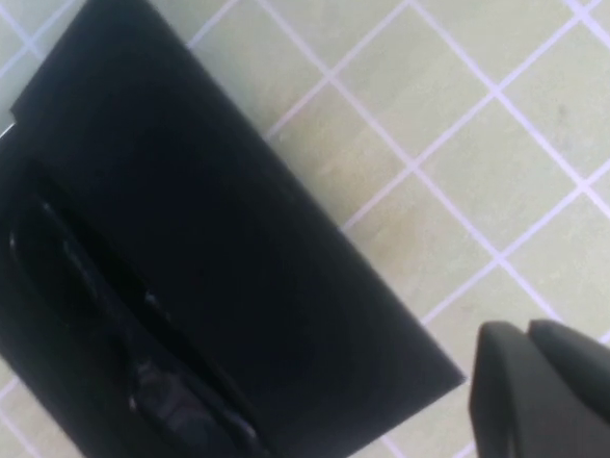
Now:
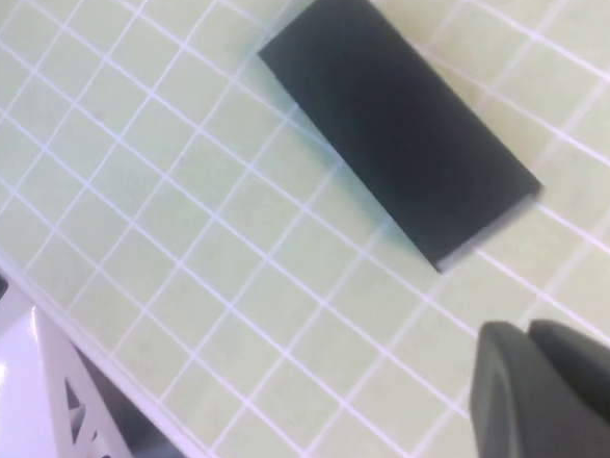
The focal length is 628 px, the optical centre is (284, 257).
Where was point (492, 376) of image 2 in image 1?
on the gripper
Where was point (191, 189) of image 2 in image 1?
out of view
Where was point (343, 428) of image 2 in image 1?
out of view
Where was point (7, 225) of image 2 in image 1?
out of view
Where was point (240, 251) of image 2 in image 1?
out of view
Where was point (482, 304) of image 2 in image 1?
out of view
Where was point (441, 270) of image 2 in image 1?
out of view
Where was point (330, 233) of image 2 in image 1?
[18, 443]
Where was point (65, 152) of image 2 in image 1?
out of view
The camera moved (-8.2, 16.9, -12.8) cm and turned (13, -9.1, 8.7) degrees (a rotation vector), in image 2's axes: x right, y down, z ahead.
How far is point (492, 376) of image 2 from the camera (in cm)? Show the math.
Match in image 1: it moves with the camera, so can't triangulate
Depth ≈ 10.0 cm
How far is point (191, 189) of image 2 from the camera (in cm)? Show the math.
Match in image 1: out of view, so can't triangulate
Depth ≈ 42.5 cm
